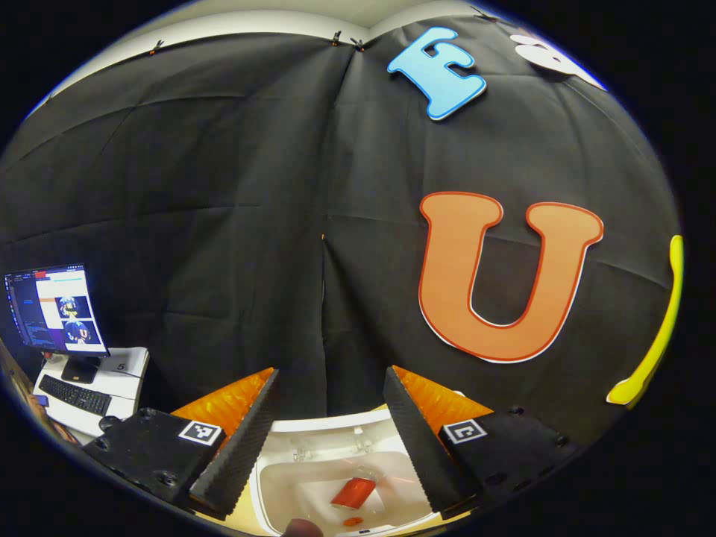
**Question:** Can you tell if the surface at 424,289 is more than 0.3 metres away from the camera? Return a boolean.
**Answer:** true

